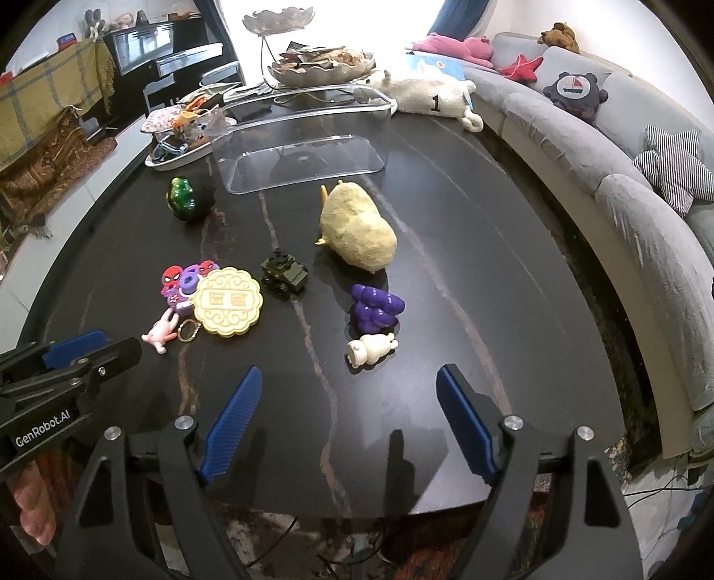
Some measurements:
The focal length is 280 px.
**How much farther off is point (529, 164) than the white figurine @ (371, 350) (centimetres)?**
72.5 centimeters

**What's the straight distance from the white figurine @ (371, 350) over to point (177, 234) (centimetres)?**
27.0 centimeters

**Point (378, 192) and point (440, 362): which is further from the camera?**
point (378, 192)

